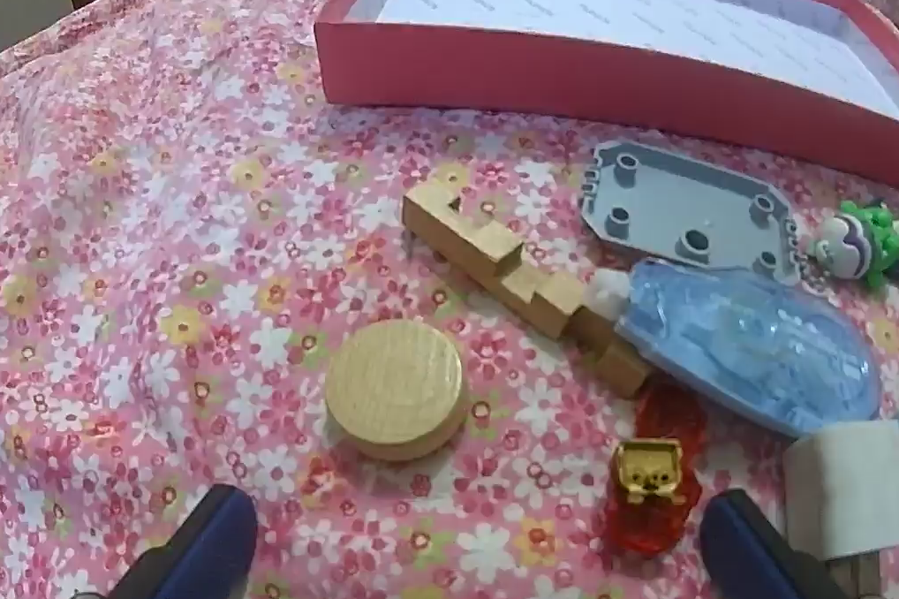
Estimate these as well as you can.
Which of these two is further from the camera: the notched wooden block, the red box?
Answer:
The red box.
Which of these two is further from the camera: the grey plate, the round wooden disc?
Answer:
The grey plate.
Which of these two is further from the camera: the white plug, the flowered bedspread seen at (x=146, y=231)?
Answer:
The flowered bedspread.
